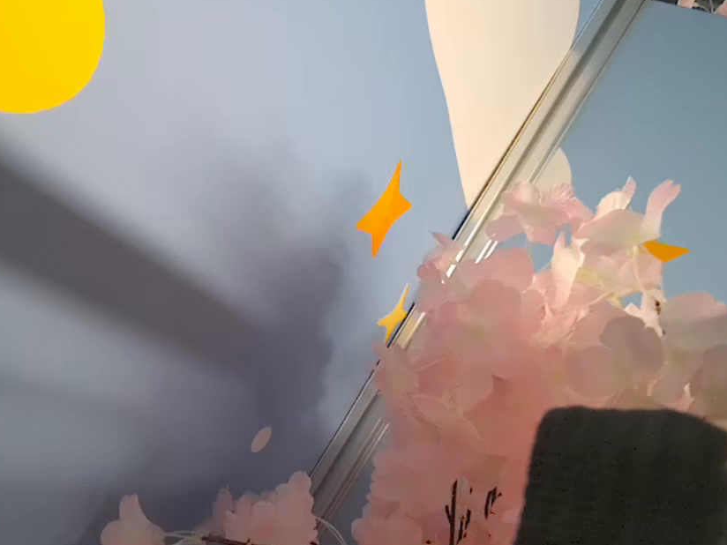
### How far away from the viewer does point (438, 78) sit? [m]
0.444 m or so.

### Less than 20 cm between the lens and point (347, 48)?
no

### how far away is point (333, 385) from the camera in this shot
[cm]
Close to 52.3 cm.

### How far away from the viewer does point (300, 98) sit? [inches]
Looks like 12.6 in.

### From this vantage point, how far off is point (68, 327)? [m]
I'd say 0.243 m.

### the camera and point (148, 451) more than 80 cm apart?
no

